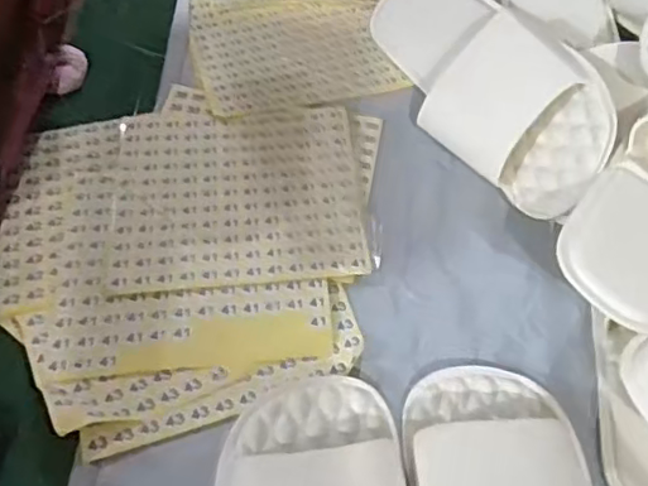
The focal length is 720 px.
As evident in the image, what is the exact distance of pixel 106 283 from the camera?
1.569 feet

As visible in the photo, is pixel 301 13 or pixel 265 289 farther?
pixel 301 13

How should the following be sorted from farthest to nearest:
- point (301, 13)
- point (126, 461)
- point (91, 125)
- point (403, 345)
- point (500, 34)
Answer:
point (301, 13) > point (91, 125) > point (500, 34) > point (403, 345) > point (126, 461)

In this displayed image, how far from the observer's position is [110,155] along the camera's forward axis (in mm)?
543

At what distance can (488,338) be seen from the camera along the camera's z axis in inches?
18.41

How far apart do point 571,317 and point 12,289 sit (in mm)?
361

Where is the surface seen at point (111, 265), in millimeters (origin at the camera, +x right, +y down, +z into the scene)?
(-134, 13, 485)

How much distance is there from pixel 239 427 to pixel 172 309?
95 millimetres

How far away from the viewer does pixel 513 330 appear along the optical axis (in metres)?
0.471

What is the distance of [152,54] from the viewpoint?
61.4cm

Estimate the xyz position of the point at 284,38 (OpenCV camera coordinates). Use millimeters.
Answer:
(-33, -180, 629)

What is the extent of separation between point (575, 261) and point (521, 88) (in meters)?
0.164

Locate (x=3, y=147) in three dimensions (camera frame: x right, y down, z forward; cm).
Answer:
(-20.8, -6.5, 50.1)

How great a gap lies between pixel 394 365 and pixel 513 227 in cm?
14.2

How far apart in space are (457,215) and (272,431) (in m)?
0.209

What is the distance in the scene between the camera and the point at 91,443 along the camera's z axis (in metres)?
0.423

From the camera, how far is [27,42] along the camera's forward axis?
0.537 m

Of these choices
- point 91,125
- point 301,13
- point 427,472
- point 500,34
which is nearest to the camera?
point 427,472

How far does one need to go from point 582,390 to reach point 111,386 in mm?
283

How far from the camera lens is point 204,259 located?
1.603 feet

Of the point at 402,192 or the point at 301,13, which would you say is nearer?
the point at 402,192

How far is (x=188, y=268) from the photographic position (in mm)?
484

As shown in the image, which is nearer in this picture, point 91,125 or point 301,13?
point 91,125
